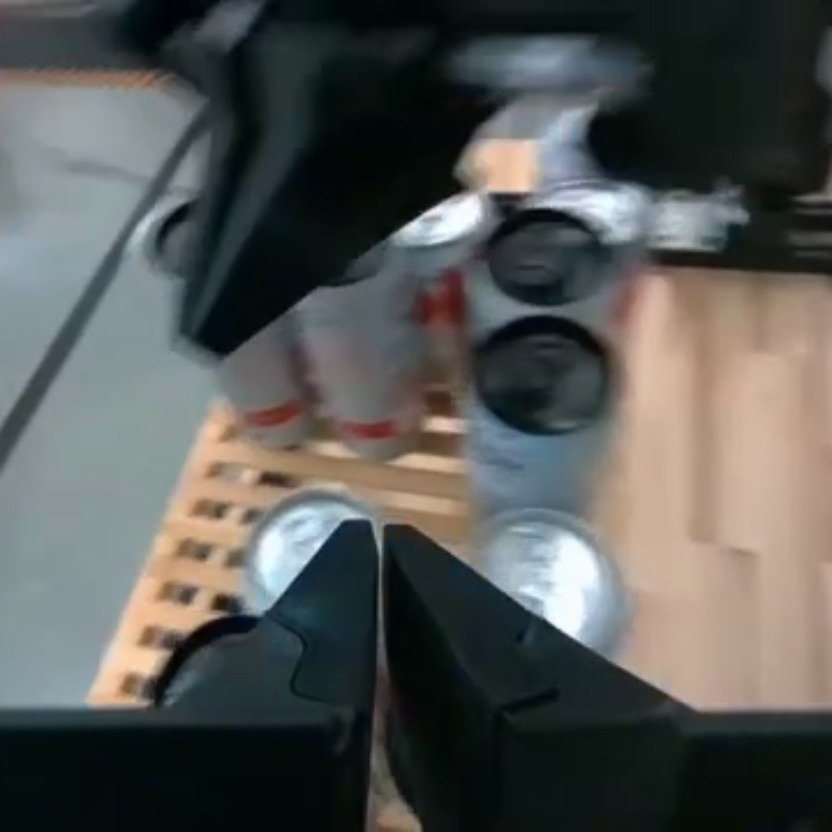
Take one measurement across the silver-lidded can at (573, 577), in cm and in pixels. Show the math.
Physical span ~ 5.6 cm
Edge pixels: (486, 523), (630, 613)
Apparent span = sqrt((630 - 486)**2 + (613 - 523)**2) = 170 px
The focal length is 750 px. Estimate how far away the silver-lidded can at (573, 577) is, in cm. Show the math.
Depth = focal length * physical span / apparent span = 750 * 5.6 / 170 = 24.7 cm
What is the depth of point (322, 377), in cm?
38.4
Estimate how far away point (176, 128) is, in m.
2.471
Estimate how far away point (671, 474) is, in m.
0.579
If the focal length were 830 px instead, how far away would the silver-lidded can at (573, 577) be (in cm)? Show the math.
Depth = focal length * physical span / apparent span = 830 * 5.6 / 170 = 27.3 cm
